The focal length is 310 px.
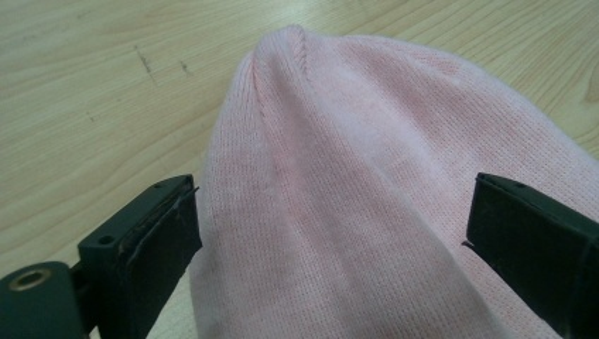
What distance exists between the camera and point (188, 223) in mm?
89

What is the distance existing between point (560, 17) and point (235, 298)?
27.6cm

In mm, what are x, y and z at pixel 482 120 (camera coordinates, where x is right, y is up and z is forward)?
(95, 25, 159)

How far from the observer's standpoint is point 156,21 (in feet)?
0.720

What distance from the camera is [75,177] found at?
0.542ft

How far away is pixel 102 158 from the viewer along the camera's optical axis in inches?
6.70

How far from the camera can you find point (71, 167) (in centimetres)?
16.8

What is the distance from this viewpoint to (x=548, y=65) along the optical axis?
19.4cm

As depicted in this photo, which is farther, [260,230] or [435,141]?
[435,141]

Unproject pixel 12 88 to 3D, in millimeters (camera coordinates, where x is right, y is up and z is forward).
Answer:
(-184, 52, 194)

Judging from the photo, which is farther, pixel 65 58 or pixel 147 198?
pixel 65 58

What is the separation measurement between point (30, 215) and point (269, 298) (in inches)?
5.40

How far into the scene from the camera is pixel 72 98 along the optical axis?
190 millimetres

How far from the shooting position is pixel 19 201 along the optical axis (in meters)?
0.160

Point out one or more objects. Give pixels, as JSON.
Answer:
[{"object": "pink beanie", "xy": [368, 191]}]

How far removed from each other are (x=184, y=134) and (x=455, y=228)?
14.9 cm

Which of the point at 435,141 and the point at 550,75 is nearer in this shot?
the point at 435,141

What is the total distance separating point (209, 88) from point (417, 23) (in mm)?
150
